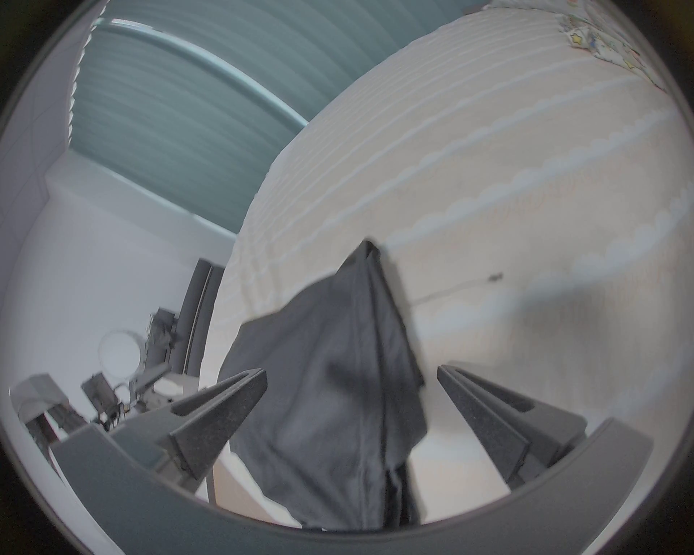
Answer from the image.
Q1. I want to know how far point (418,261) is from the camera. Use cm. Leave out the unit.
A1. 13.4

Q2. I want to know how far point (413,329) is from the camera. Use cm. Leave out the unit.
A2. 11.9

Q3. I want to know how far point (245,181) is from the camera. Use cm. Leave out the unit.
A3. 151.1

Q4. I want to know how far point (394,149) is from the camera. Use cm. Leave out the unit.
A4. 20.8

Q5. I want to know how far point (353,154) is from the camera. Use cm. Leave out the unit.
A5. 28.3

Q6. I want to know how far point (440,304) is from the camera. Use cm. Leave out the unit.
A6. 11.2

